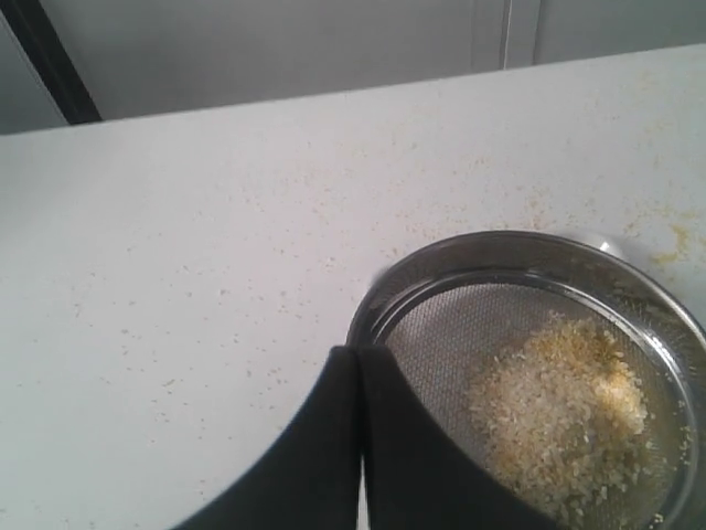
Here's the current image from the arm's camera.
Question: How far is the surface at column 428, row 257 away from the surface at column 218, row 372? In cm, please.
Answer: 16.9 cm

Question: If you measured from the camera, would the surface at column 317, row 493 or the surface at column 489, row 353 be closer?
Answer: the surface at column 317, row 493

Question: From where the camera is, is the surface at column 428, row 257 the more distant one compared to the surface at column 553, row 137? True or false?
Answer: false

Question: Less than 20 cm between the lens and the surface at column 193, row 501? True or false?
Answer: false

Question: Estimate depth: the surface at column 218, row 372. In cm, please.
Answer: 38.7 cm

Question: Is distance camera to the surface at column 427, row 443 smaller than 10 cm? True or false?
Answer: true

